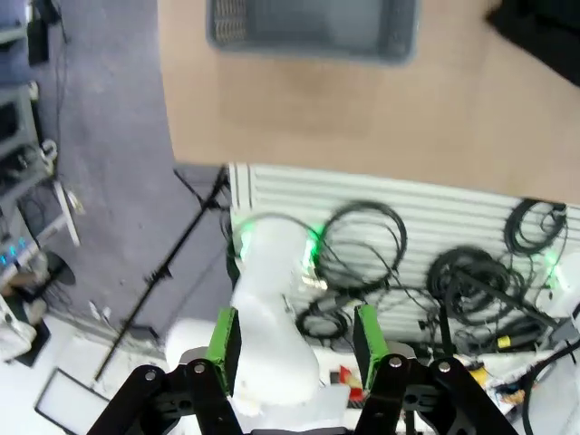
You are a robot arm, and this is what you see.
Check if the spot at pixel <274, 229> is closer to camera than the spot at pixel <372, 127>. Yes or no? No.
Check if the spot at pixel <180, 129> is closer to camera than the spot at pixel <526, 61>. Yes or no? No.
Check if the spot at pixel <302, 391> is closer to camera than the spot at pixel <83, 151>. Yes or no? Yes.
What's the camera's distance to the spot at pixel <366, 170> (cm)? Answer in a sentence. The spot at pixel <366, 170> sits about 50.4 cm away.
The spot at pixel <372, 127> is how far from the spot at pixel <83, 151> (cm)? Answer in a sentence. My estimate is 177.3 cm.
